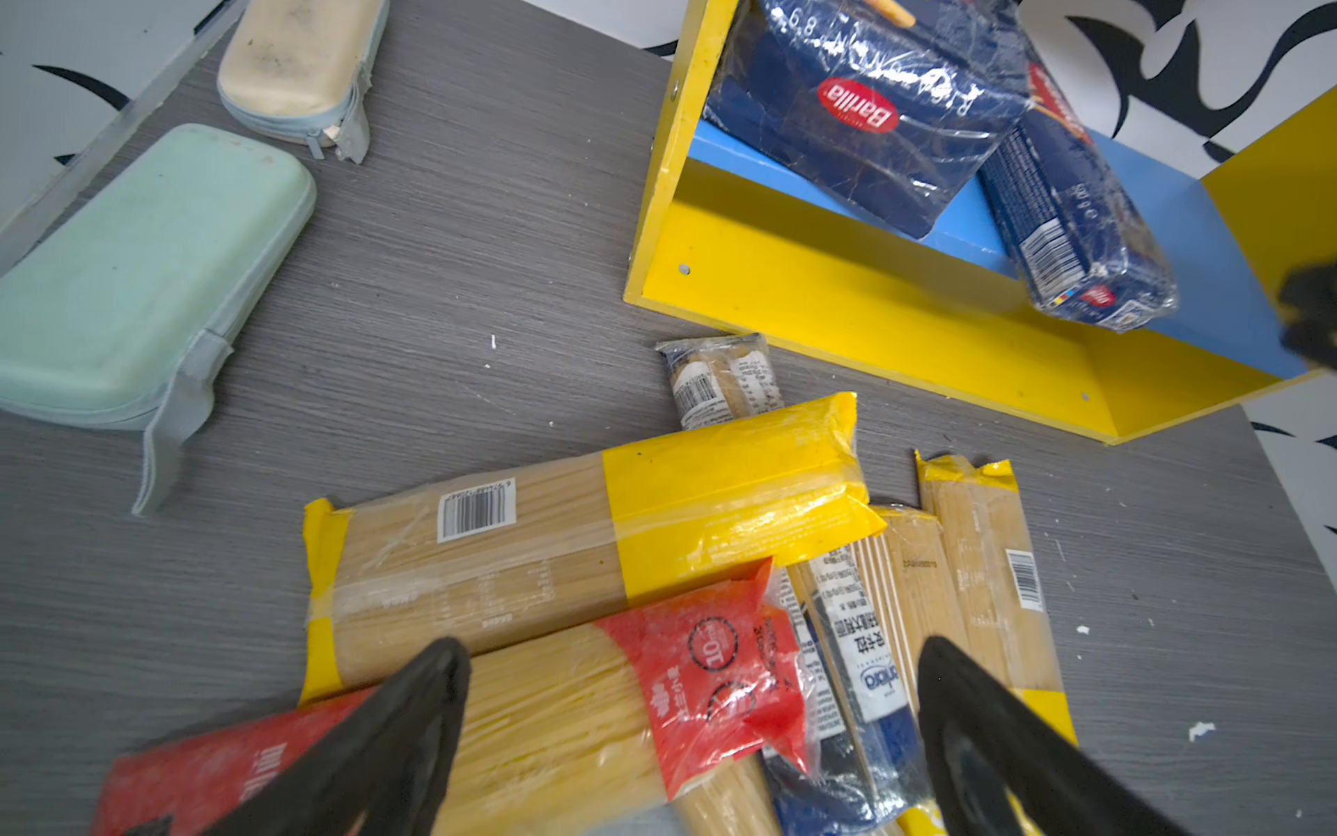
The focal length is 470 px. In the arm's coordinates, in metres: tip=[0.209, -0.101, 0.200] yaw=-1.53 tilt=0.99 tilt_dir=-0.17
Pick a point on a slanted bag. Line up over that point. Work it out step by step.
Slanted bag: pixel (136, 355)
Spot straight below the gripper: (593, 671)
Offset right in the image ~ -0.220 m
Offset up in the image ~ 0.124 m
Image right, in the arm's axes = (cos(yaw), sin(yaw)) = (cos(-1.53), sin(-1.53)) = (0.041, -0.999)
Image up, in the arm's axes = (-sin(yaw), cos(yaw)) = (0.999, 0.041)
Move = offset right * image right + offset up * image up = -0.220 * (0.041, -0.999) + 0.124 * (0.999, 0.041) = (0.115, 0.225) m
New position = tip + move = (0.209, -0.101) + (0.115, 0.225) = (0.324, 0.124) m
Distance to move = sqrt(0.115**2 + 0.225**2) = 0.253 m
Lined up before moving (within 0.02 m)? 0.253 >= 0.02, so no
